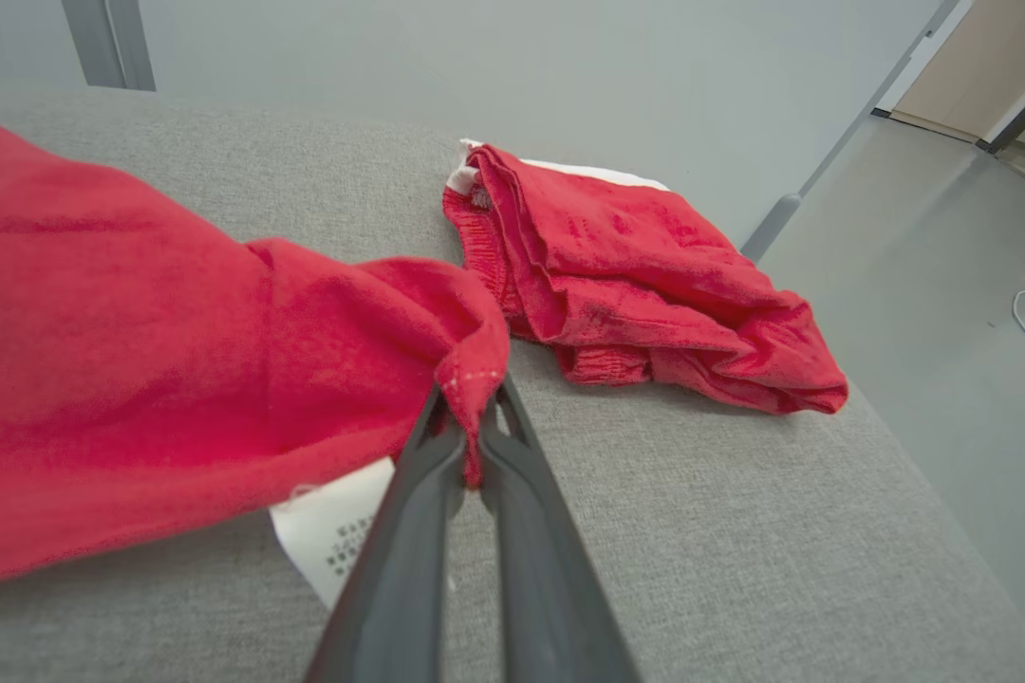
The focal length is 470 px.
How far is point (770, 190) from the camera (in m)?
0.774
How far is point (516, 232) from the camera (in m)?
0.190
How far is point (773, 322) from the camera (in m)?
0.183
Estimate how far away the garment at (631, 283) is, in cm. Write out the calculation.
Real size: about 14.5 cm
Edge pixels: (463, 248), (814, 323)
Apparent size = sqrt((814 - 463)^2 + (323 - 248)^2) = 359 px
Distance from the camera = focal length * real size / apparent size = 470 * 14.5 / 359 = 19.0 cm
